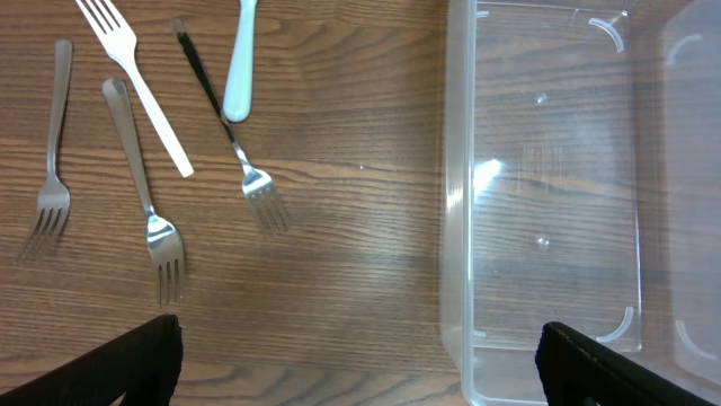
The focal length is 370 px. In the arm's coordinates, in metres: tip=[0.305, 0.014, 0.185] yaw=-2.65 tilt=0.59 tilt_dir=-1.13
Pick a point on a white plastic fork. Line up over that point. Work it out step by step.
White plastic fork: pixel (114, 32)
Going straight down, the gripper lands at: (352, 280)
Offset right in the picture: about -0.201 m
Offset up in the picture: about 0.203 m
Picture right, in the arm's axes = (cos(yaw), sin(yaw)) = (cos(-2.65), sin(-2.65)) = (-0.882, -0.472)
Picture up, in the arm's axes = (-sin(yaw), cos(yaw)) = (0.472, -0.882)
Move = offset right * picture right + offset up * picture up = -0.201 * (-0.882, -0.472) + 0.203 * (0.472, -0.882) = (0.273, -0.084) m
New position = tip + move = (0.305, 0.014) + (0.273, -0.084) = (0.578, -0.070) m
Distance to move = sqrt(0.273^2 + (-0.084)^2) = 0.286 m
Lined up to begin with (within 0.02 m)? 0.286 >= 0.02, so no
